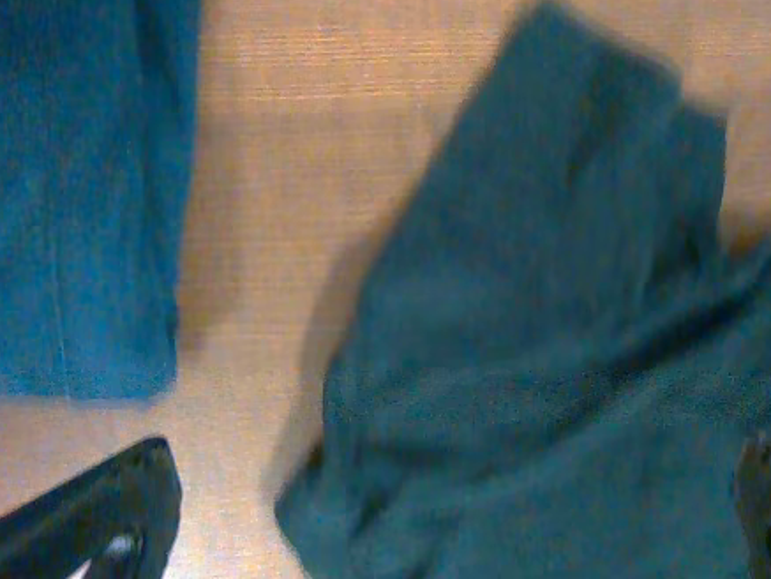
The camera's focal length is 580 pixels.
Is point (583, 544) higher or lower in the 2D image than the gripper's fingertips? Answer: lower
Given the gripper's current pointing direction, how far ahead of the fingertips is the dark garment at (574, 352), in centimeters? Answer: 15.1 centimetres
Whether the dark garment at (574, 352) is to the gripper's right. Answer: yep
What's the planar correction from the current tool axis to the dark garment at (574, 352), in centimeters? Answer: right by 5.3 centimetres, down by 8.3 centimetres
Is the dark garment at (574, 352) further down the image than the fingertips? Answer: nope
